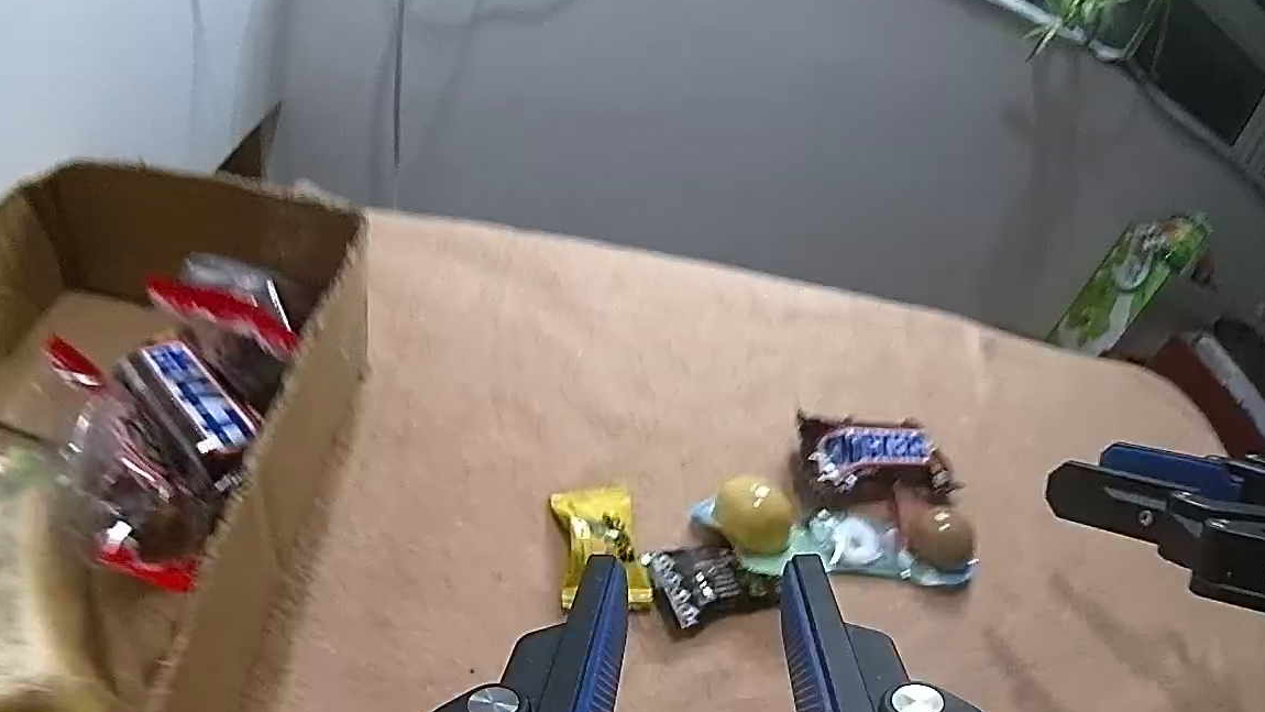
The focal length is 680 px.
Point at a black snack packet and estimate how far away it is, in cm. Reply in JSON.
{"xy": [702, 581], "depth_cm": 21.0}
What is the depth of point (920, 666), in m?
0.221
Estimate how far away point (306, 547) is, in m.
0.175
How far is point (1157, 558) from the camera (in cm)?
31.1
